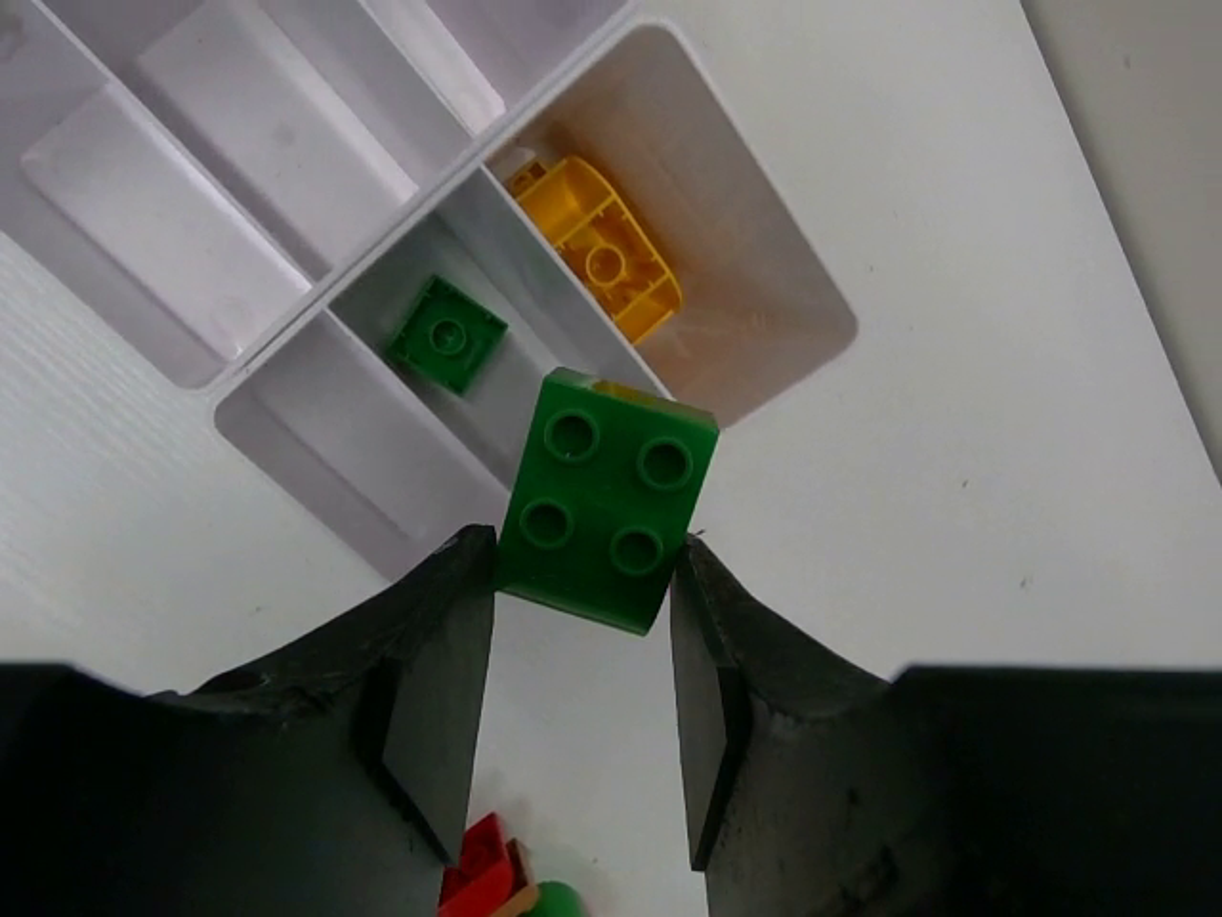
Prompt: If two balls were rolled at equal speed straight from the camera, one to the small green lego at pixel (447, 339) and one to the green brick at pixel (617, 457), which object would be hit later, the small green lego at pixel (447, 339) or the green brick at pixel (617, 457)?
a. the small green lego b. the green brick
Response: a. the small green lego

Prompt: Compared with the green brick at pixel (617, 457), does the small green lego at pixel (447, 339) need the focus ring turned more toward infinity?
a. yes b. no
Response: a. yes

